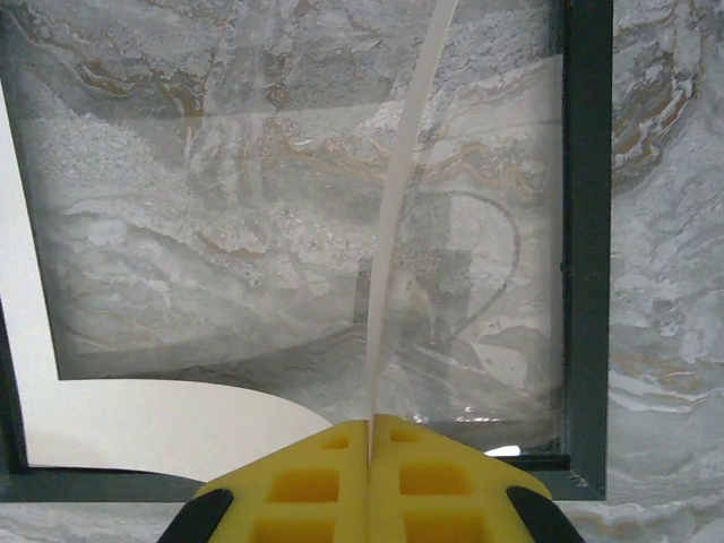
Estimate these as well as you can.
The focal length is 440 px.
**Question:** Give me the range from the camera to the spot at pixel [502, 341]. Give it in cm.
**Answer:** ~23.9 centimetres

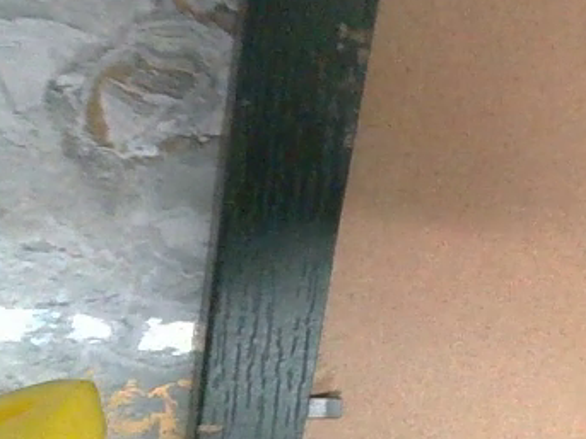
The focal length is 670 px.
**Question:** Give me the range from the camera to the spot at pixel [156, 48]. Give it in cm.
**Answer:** ~11.5 centimetres

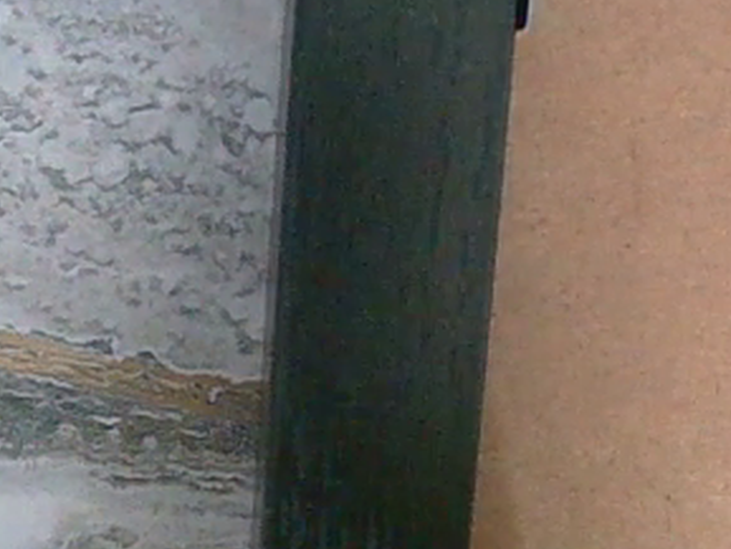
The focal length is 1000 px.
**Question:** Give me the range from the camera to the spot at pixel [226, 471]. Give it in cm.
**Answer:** ~10.8 centimetres

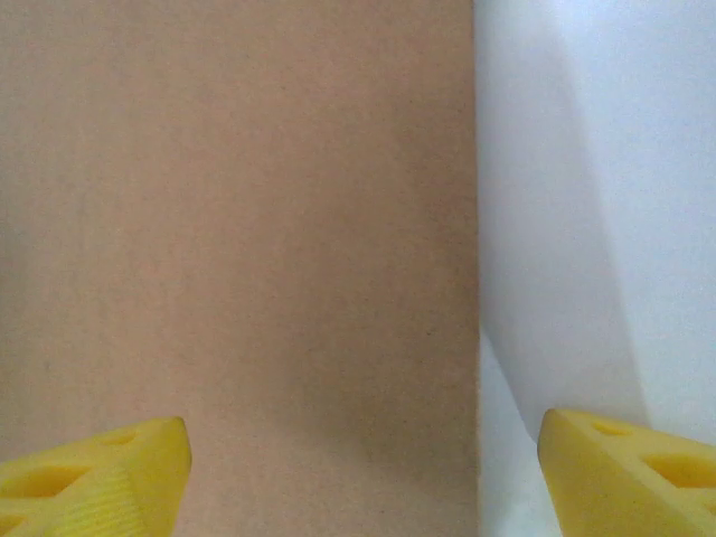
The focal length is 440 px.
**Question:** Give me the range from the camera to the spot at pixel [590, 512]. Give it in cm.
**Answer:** ~7.6 centimetres

